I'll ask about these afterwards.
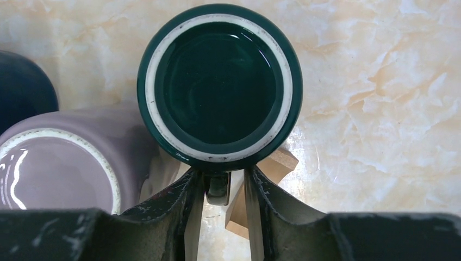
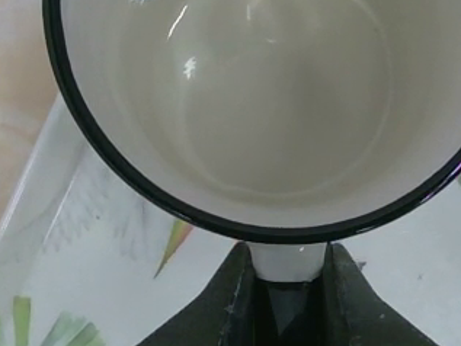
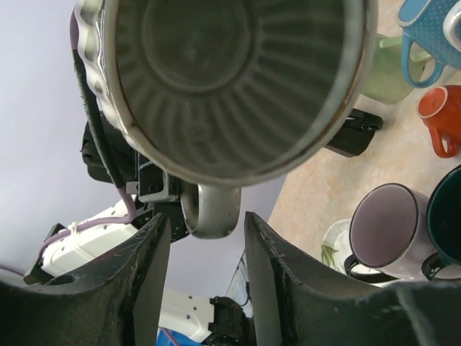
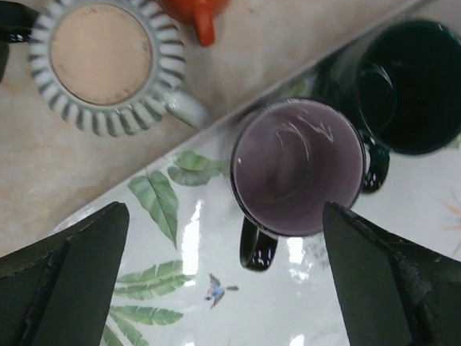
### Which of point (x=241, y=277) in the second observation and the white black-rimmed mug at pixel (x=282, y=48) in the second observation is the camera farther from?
the white black-rimmed mug at pixel (x=282, y=48) in the second observation

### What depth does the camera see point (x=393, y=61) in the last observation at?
That's 272 mm.

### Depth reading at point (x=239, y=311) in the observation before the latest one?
Roughly 592 mm.

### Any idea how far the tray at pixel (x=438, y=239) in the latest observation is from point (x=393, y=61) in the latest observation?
approx 190 mm

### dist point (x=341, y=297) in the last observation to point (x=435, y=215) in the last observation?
Close to 271 mm.

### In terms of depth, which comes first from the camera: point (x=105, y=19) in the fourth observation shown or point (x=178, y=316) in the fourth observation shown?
Going with point (x=105, y=19) in the fourth observation shown.

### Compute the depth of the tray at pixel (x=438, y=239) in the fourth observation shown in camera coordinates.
349 mm or so.

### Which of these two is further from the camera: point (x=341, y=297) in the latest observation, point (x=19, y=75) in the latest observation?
The farther one is point (x=19, y=75) in the latest observation.

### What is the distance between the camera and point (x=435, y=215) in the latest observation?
Estimated at 344 mm.

